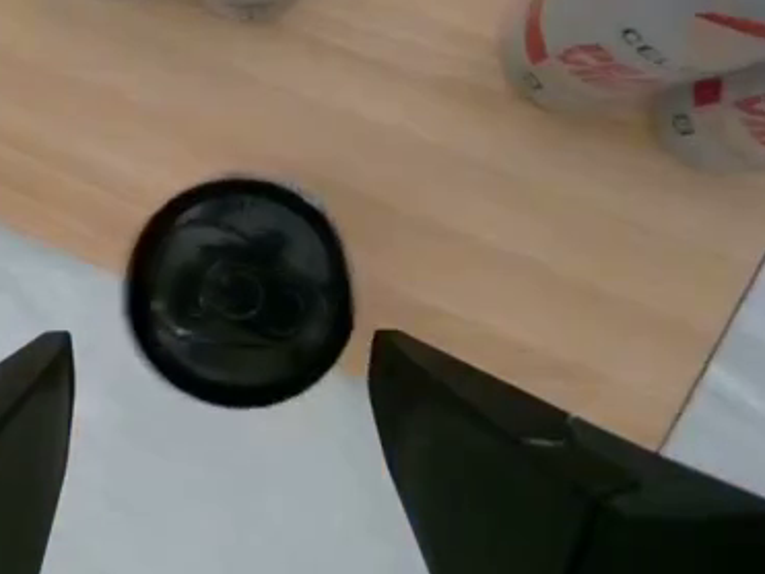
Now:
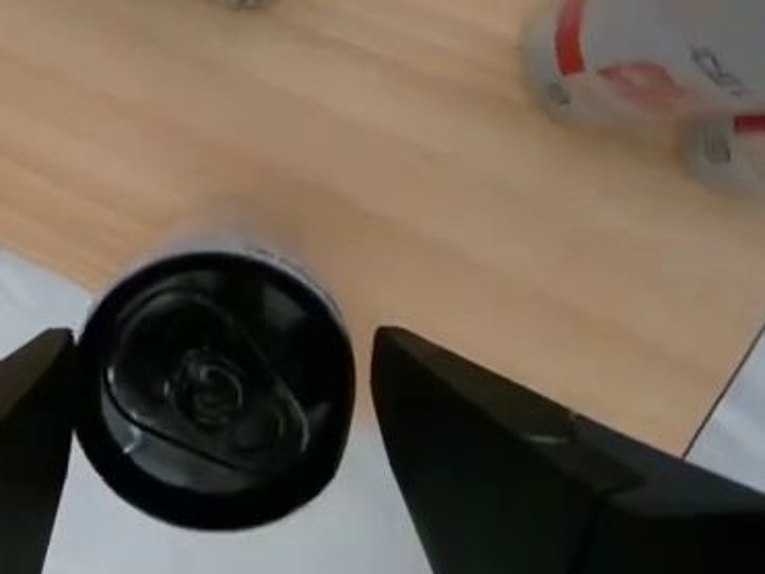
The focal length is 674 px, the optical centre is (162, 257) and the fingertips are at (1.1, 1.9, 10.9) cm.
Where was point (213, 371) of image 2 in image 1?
[235, 276]
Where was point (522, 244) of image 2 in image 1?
[513, 221]
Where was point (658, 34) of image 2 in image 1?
[598, 17]
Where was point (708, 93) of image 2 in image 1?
[641, 66]
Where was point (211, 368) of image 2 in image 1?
[233, 274]
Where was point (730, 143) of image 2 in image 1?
[692, 116]
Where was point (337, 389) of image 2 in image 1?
[338, 317]
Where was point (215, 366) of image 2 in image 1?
[237, 272]
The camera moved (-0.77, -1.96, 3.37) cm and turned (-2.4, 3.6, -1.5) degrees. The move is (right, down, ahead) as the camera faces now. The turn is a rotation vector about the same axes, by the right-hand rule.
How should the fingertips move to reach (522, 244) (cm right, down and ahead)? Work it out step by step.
Match in image 1: (513, 221)
Lens distortion: small
Without the rotation = (513, 221) rotated by (2.4, -3.6, 1.5) degrees = (463, 203)
Parallax in x = 463 − 522 = -59 px
Pixels from centre = 463 − 162 = 301 px
Depth = (focal length × move right − pixels from centre × move ahead) / parallax = (674 × (-0.77) − 301 × 3.37) / (-59) = (-518.98 − 1014.37) / (-59) = -1533.35 / (-59) = 26.0 cm
Right of the camera ≈ 14.1 cm
Down from the camera ≈ -0.5 cm
Offset = (right, down, depth) − fingertips = (14.1, -0.5, 26.0) − (1.1, 1.9, 10.9) = (13.0, -2.4, 15.1) cm
Would closing now pinch that exact spot? no
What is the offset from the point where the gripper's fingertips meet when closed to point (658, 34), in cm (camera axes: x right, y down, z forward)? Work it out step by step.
Match in image 1: (598, 17)
Lens distortion: small
Without the rotation = (598, 17) rotated by (2.4, -3.6, 1.5) degrees = (552, 5)
Parallax in x = 552 − 658 = -106 px
Pixels from centre = 552 − 162 = 390 px
Depth = (focal length × move right − pixels from centre × move ahead) / parallax = (674 × (-0.77) − 390 × 3.37) / (-106) = (-518.98 − 1314.3) / (-106) = -1833.28 / (-106) = 17.3 cm
Right of the camera ≈ 12.9 cm
Down from the camera ≈ -5.8 cm
Offset = (right, down, depth) − fingertips = (12.9, -5.8, 17.3) − (1.1, 1.9, 10.9) = (11.8, -7.7, 6.4) cm
Would closing now pinch that exact spot? no
